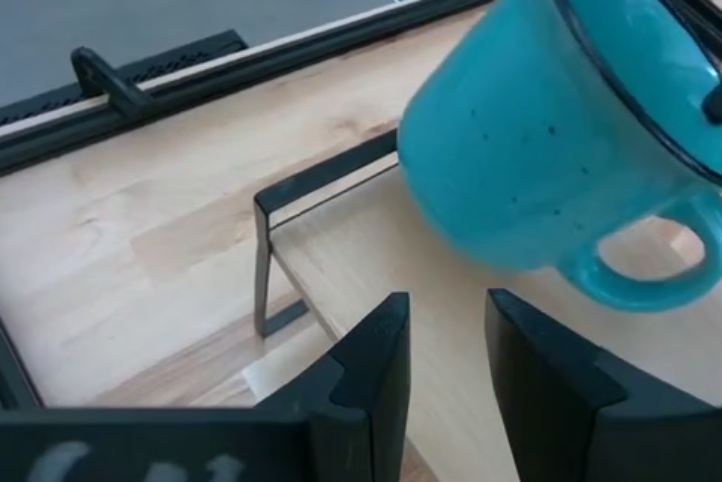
the blue mug at pixel (562, 144) vertical alignment error from the tool axis, hand camera: up: 28 millimeters
the blue mug at pixel (562, 144) left-right offset from the jaws: right: 39 millimeters
the blue mug at pixel (562, 144) depth along approach from the fingertips: 53 millimeters
fingertips to the handle at pixel (628, 295): 122 millimeters
